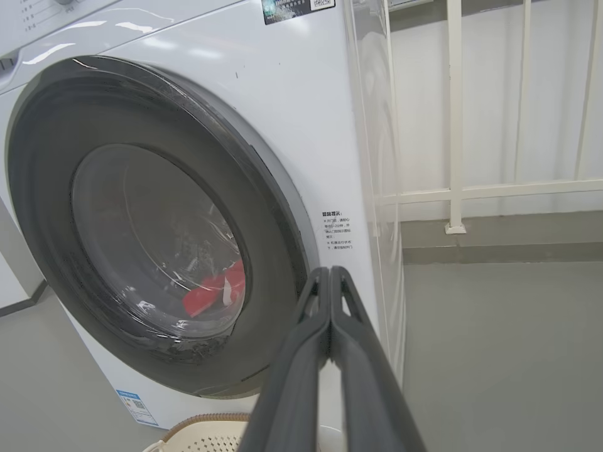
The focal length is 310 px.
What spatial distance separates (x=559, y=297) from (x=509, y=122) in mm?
640

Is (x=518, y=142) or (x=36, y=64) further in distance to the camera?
(x=518, y=142)

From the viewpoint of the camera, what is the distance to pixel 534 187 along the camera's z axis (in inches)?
41.97

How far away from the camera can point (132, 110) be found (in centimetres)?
32.6

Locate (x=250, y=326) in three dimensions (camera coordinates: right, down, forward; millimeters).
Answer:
(-67, 133, 400)

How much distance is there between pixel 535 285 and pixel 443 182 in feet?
1.685

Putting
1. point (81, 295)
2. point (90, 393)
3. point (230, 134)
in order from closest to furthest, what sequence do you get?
point (230, 134) → point (81, 295) → point (90, 393)

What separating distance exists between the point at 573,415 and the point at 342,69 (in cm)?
73.8

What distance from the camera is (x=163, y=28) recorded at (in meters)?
0.323

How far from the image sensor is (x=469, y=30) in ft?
3.434

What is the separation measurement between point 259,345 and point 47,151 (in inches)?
14.25

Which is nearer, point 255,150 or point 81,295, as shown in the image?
point 255,150

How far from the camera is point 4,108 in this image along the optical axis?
0.438 meters

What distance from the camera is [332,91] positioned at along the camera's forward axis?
29.1 cm

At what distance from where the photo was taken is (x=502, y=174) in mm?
1146

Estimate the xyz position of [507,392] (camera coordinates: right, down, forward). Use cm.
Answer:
(43.9, 35.3, 59.5)

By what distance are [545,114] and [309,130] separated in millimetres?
1142

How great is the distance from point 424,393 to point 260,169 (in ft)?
2.061

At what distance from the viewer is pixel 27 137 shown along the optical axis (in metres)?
0.386

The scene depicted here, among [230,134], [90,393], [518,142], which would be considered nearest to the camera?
[230,134]

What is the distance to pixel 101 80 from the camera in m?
0.315

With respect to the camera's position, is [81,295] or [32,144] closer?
[32,144]

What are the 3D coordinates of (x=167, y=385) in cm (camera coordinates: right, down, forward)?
(-22.7, 26.9, 50.7)
